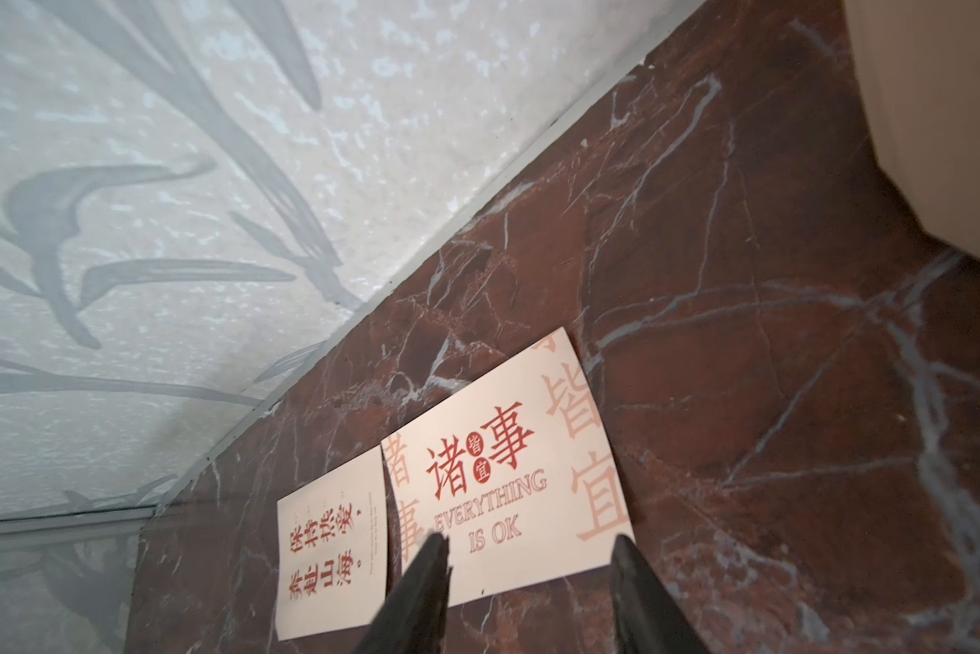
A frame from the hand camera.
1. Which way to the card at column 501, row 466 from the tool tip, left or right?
The answer is left.
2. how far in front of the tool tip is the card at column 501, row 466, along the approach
81 millimeters along the approach axis.
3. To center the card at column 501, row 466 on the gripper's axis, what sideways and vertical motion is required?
Go 13 millimeters to the left and 53 millimeters down.
